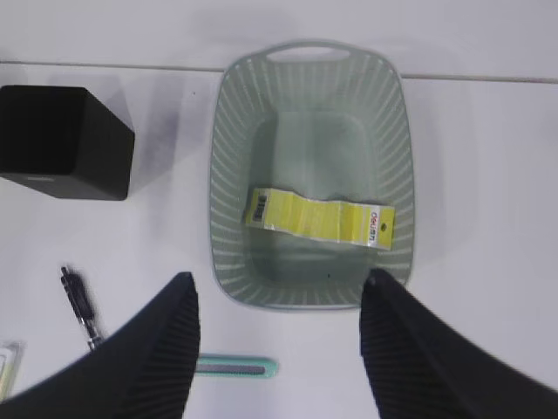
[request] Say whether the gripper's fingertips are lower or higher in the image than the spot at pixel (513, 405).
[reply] higher
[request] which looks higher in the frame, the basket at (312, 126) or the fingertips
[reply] the basket at (312, 126)
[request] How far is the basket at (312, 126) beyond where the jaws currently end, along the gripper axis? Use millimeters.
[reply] 317mm
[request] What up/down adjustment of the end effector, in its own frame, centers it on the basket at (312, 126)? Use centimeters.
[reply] 4.3cm down
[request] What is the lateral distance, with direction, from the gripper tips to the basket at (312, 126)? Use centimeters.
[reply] 4.2cm right
